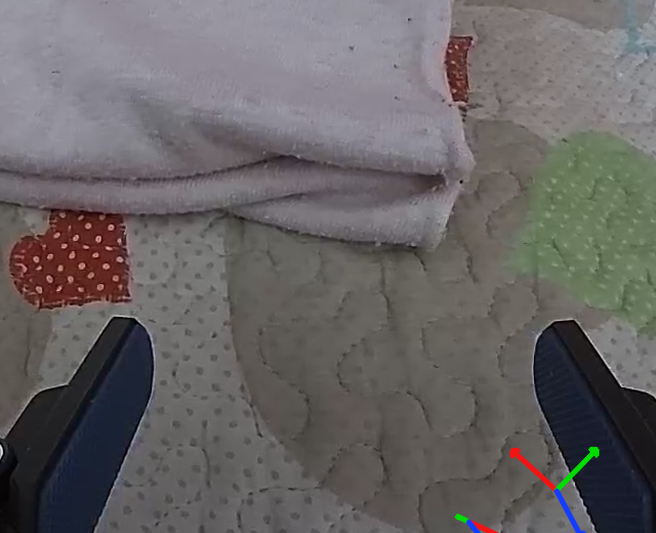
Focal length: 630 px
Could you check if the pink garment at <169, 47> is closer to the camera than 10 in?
Yes
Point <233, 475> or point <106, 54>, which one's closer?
point <233, 475>
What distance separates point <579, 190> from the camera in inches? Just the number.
8.2
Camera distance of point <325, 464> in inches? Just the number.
6.0
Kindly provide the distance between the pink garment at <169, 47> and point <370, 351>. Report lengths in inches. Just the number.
4.2
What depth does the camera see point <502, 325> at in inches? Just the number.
6.9
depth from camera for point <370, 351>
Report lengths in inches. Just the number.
6.7
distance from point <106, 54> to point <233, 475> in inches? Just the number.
4.9
